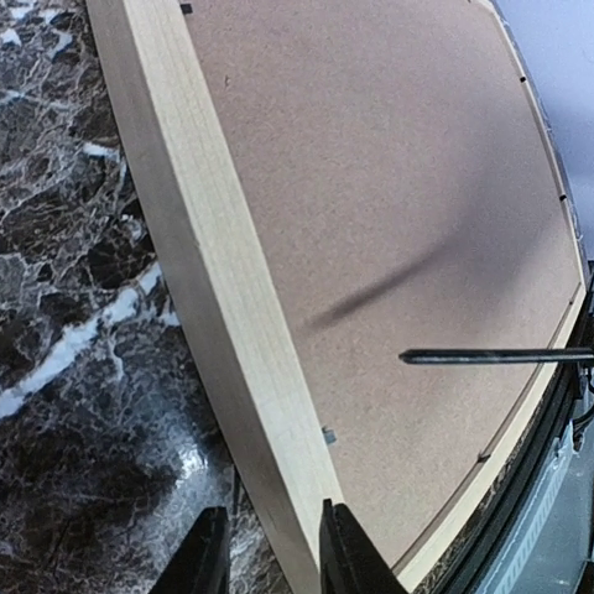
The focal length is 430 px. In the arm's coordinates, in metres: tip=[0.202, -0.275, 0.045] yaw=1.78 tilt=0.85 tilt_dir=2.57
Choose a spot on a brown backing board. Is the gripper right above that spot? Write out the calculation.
Brown backing board: pixel (379, 123)
Where the gripper would land: (202, 489)
Gap right in the picture ≈ 0.072 m
Gap up in the picture ≈ 0.138 m
Picture right, in the arm's axes = (cos(yaw), sin(yaw)) = (cos(1.78), sin(1.78)) = (-0.208, 0.978)
Picture up, in the arm's axes = (-sin(yaw), cos(yaw)) = (-0.978, -0.208)
Move = gap right × picture right + gap up × picture up = 0.072 × (-0.208, 0.978) + 0.138 × (-0.978, -0.208) = (-0.150, 0.042) m
Target = tip + move = (0.202, -0.275) + (-0.150, 0.042) = (0.052, -0.233) m
Distance to move = √((-0.150)² + 0.042²) = 0.156 m
Lined up (within 0.02 m)? 0.156 ≥ 0.02, so no
